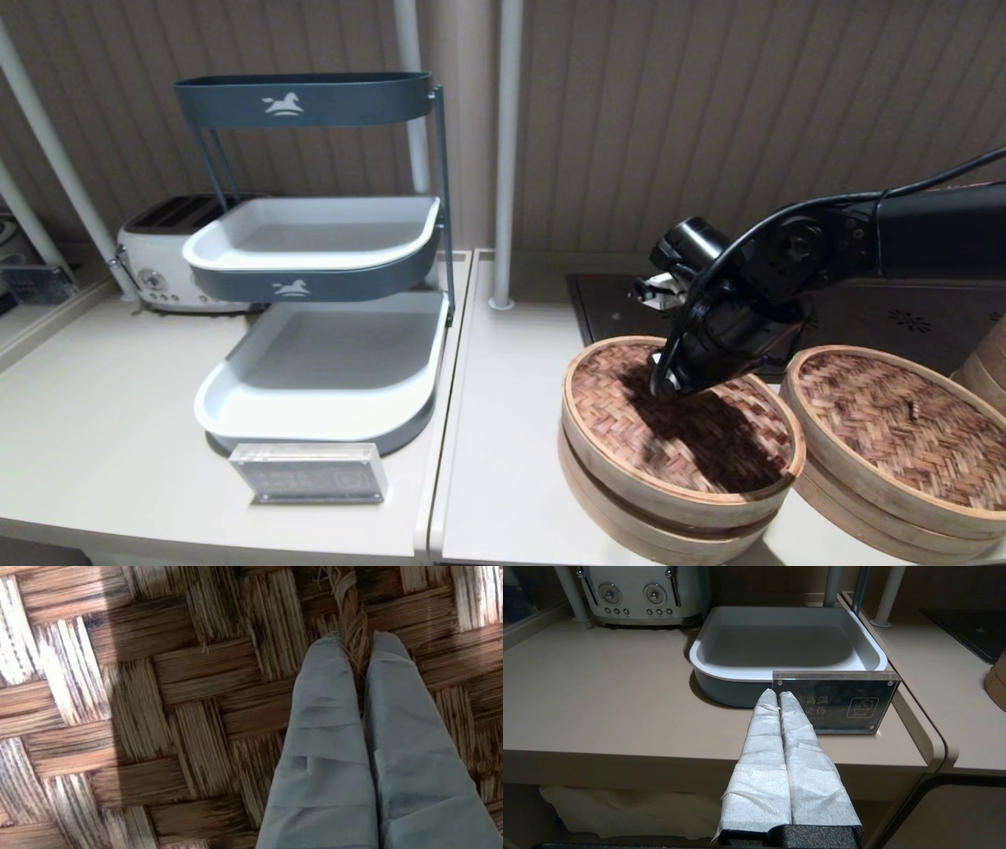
the surface at x=172, y=690 observed depth:
14.6 cm.
viewer distance to the surface at x=177, y=647:
14.2 cm.
the surface at x=177, y=678 distance to camera:
14.5 cm.
the twisted knot at x=349, y=599 camera distance:
12.2 cm.
the surface at x=438, y=642 camera depth:
14.0 cm.
the surface at x=139, y=696 ↔ the twisted knot at x=349, y=599 distance:
6.3 cm.
the surface at x=172, y=690 → the surface at x=438, y=642 length:
7.5 cm.
